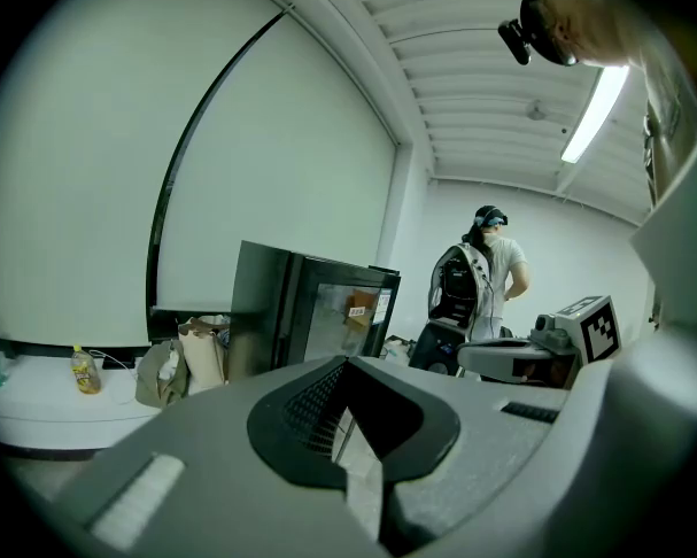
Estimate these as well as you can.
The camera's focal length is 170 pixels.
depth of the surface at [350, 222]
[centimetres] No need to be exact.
~129 centimetres
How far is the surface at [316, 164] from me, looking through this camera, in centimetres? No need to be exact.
~91 centimetres
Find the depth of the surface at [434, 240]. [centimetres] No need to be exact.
~230 centimetres
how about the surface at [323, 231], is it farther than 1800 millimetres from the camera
no
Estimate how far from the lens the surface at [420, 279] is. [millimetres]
~2388 millimetres
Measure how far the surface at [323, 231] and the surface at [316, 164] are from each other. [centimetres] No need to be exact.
~42 centimetres
